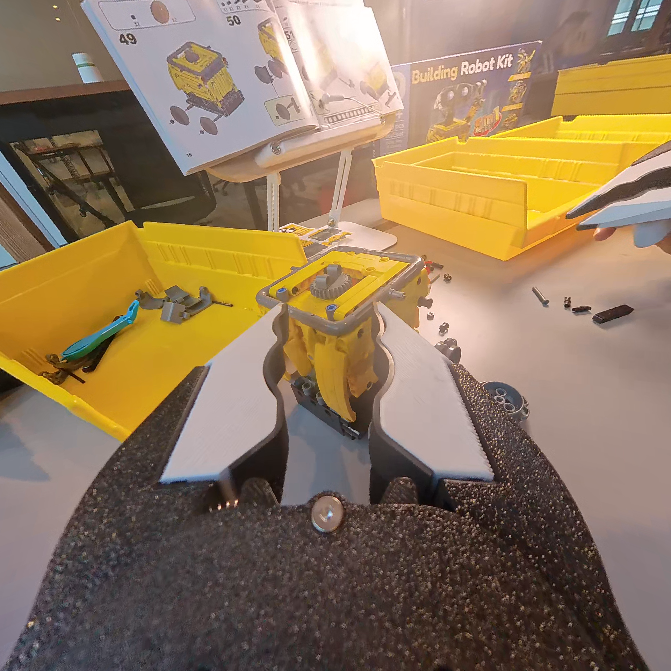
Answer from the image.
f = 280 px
[INFO] the open manual seen at [217, 80] camera range: 0.260 m
[INFO] the kit box seen at [472, 91] camera range: 0.554 m
[INFO] d(the yellow model seen at [337, 301], the kit box seen at [472, 91]): 0.661 m
[INFO] closer: the yellow model seen at [337, 301] or the point at [270, 455]: the point at [270, 455]
[INFO] the point at [627, 284] z distance from camera: 0.314 m
[INFO] farthest of the point at [610, 514] and the point at [515, 303]: the point at [515, 303]
